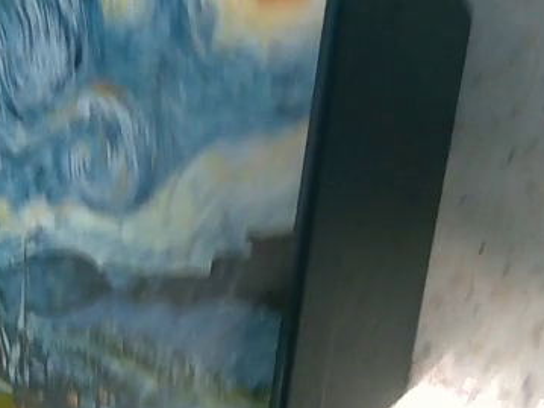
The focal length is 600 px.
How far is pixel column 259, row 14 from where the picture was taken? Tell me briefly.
It's 0.102 m away.
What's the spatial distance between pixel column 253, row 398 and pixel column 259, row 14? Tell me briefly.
My estimate is 0.067 m.
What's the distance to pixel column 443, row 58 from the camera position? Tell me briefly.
Looks like 0.141 m.
